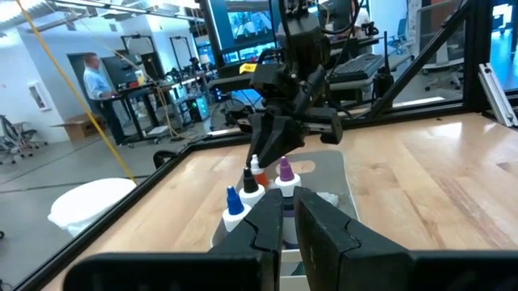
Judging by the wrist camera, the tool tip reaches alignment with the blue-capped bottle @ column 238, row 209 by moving down.
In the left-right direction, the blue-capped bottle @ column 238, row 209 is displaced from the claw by 0.03 metres left.
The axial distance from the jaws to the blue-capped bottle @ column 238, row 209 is 0.10 metres.
